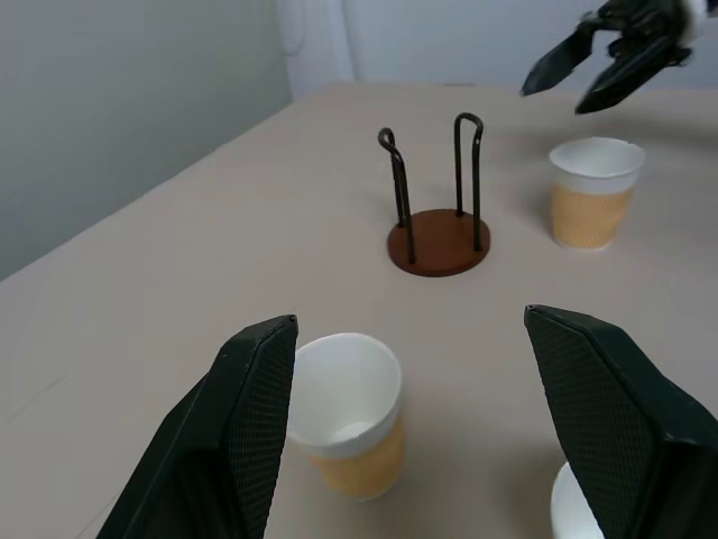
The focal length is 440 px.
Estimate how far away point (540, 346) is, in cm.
9.8
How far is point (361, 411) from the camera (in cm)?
25.4
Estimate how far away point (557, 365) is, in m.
0.089
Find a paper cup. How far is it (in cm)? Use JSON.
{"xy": [344, 421], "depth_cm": 25.6}
